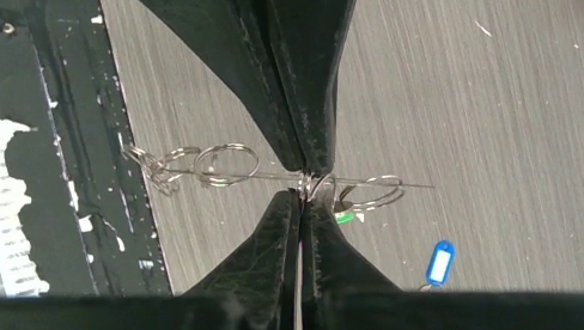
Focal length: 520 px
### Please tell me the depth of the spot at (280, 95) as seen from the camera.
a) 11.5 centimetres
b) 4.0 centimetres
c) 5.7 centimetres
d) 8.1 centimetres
a

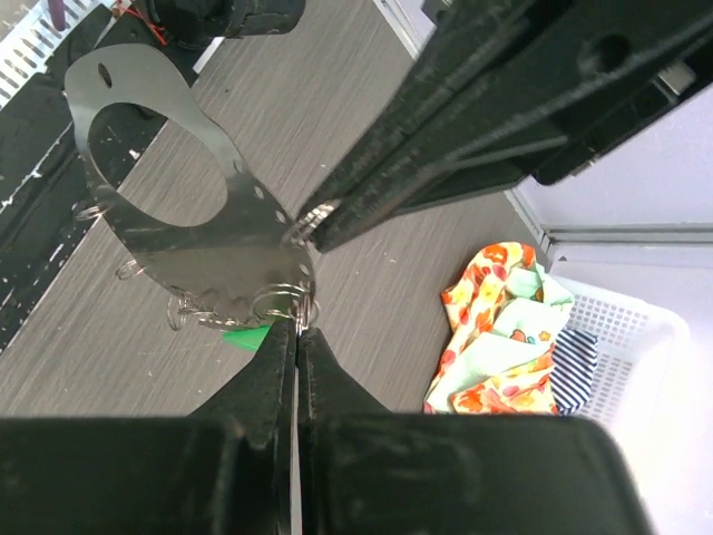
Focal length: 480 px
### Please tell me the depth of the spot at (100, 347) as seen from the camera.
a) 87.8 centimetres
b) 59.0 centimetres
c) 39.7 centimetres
c

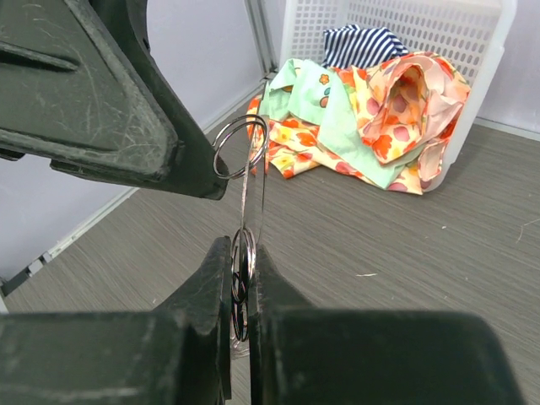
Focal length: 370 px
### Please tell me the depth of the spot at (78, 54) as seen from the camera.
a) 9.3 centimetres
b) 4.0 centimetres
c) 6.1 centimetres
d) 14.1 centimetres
a

